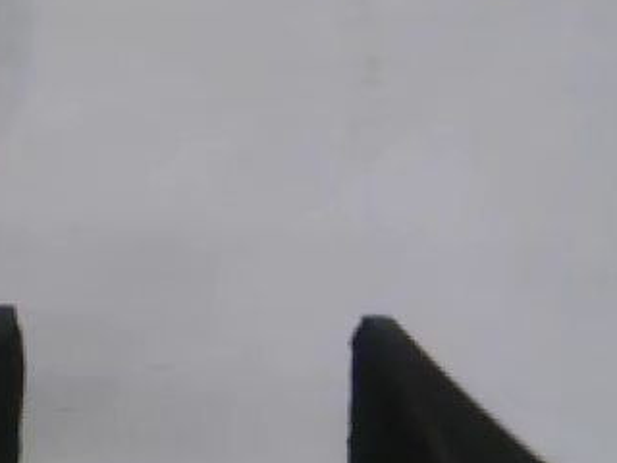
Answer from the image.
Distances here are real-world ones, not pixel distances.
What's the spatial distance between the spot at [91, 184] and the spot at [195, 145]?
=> ~4.9 cm
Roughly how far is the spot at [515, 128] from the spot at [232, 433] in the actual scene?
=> ~19.0 cm
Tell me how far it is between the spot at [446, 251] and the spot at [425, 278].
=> ~1.6 cm
